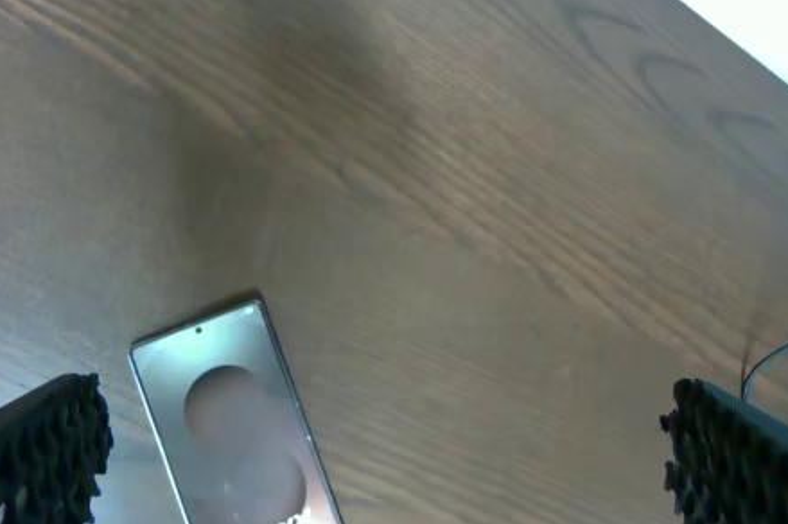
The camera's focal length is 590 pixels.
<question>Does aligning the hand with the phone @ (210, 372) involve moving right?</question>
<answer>No.</answer>
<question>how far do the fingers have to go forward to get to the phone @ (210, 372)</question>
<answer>That'd be 0.192 m.</answer>
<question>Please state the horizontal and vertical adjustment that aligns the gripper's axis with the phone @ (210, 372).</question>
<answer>Shift 0.111 m left and 0.166 m down.</answer>
